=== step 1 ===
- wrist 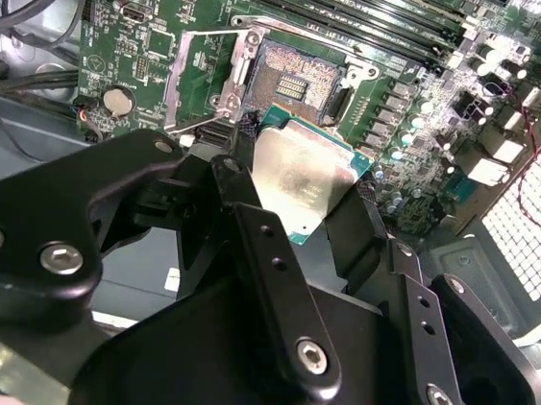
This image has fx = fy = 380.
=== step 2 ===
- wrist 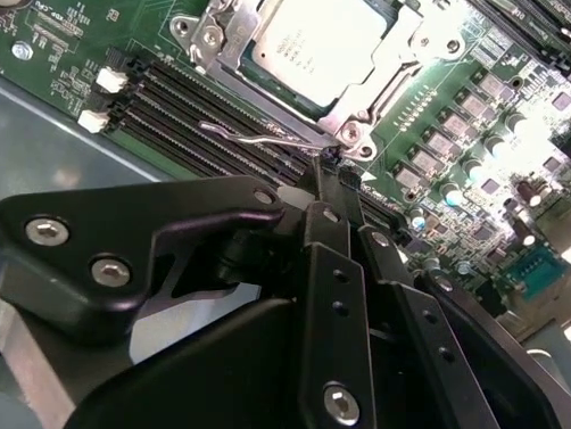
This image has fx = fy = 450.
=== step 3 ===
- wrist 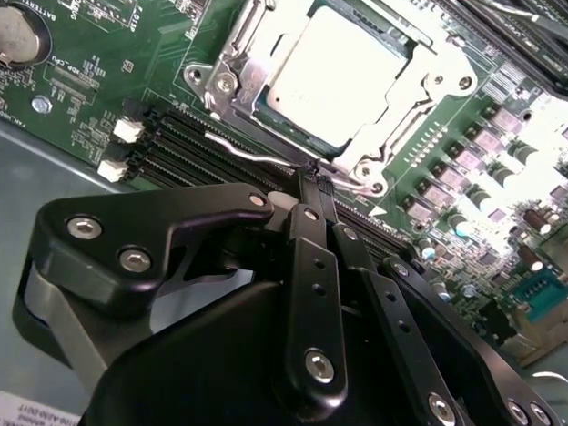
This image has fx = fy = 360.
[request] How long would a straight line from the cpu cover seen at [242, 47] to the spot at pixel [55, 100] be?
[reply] Approx. 8.6cm
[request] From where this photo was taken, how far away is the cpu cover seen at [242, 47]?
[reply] Approx. 13.5cm
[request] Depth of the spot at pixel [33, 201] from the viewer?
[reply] Approx. 17.2cm
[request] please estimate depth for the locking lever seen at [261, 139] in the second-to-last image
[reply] Approx. 20.0cm
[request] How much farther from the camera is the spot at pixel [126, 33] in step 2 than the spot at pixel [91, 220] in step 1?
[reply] 10.5cm
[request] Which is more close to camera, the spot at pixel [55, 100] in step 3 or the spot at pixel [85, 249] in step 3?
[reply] The spot at pixel [85, 249] in step 3
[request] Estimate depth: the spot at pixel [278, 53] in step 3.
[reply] Approx. 13.5cm
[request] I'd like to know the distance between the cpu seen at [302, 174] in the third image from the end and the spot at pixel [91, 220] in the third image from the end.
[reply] Approx. 8.4cm
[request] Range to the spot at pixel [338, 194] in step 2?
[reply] Approx. 14.3cm
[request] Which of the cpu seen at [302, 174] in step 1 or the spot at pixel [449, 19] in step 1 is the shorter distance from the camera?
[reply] The cpu seen at [302, 174] in step 1
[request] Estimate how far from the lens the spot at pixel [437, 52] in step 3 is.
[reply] Approx. 13.7cm
